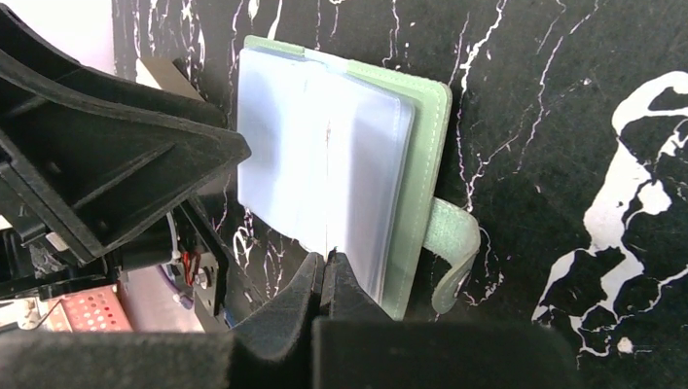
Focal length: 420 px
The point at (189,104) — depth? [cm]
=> 24.5 cm.
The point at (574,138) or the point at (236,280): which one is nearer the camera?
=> The point at (574,138).
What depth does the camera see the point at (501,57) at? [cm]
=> 13.6 cm.
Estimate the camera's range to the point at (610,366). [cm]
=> 12.1 cm.
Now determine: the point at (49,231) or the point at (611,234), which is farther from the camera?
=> The point at (49,231).
